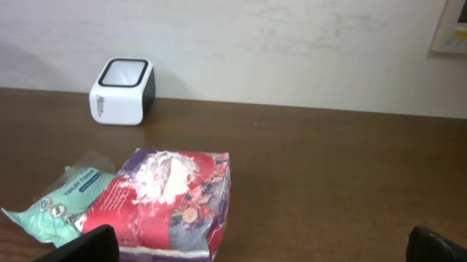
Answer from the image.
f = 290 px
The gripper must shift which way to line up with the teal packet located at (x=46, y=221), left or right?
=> left
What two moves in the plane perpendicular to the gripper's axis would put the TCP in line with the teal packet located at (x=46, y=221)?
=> 19.5 cm to the left and 10.7 cm down
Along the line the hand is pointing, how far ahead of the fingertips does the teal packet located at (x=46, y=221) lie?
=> 13.0 cm
